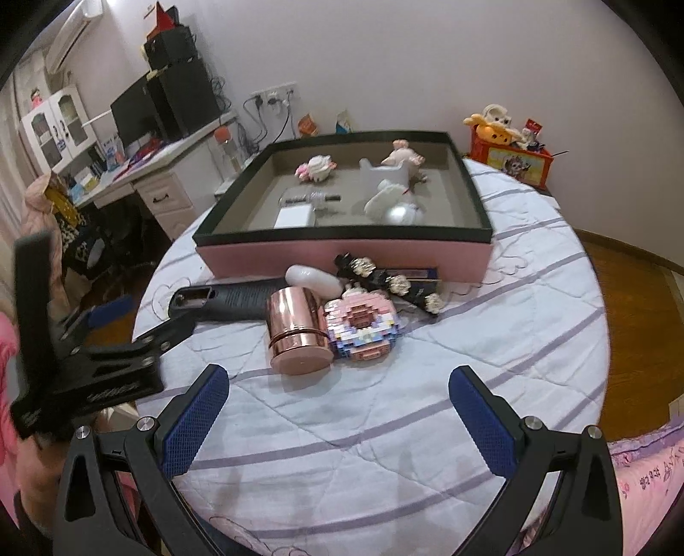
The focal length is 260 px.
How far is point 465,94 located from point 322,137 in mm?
924

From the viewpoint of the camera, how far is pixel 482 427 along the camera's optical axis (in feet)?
0.24

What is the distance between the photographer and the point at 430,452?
13.9cm

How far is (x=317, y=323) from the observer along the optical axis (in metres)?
0.18

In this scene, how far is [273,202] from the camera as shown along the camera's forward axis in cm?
34.6

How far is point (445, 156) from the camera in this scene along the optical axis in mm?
326

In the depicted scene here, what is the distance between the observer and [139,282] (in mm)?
1453

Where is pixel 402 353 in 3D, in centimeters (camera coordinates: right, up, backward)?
(4.8, -4.5, -18.8)

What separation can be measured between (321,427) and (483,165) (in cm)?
42.1

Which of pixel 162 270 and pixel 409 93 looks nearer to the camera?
pixel 162 270

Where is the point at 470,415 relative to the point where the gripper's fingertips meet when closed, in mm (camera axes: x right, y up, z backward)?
(50, -10, 45)

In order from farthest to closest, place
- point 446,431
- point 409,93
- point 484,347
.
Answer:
1. point 409,93
2. point 484,347
3. point 446,431

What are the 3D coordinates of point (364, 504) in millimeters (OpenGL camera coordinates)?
(17, -131, -124)

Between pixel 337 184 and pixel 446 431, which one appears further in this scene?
pixel 337 184

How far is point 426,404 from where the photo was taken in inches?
6.29

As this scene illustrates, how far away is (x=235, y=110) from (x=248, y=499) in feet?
4.90

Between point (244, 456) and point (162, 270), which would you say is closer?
point (244, 456)

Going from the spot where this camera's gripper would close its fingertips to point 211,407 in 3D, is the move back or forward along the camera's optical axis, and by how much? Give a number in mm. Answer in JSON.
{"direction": "back", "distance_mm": 41}

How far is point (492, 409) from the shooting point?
0.07 m

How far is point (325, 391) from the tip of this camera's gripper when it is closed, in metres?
0.06

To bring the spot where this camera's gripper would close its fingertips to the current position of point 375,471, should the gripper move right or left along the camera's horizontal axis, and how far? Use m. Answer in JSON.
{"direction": "right", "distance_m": 0.023}

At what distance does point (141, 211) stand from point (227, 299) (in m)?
1.77

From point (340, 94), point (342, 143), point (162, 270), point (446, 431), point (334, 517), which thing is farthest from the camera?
point (340, 94)

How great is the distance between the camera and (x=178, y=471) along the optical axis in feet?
0.19

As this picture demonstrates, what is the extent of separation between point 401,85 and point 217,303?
44.58 inches

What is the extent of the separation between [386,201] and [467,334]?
0.450 feet

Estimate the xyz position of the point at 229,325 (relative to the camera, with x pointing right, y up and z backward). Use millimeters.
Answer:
(-100, -30, -231)
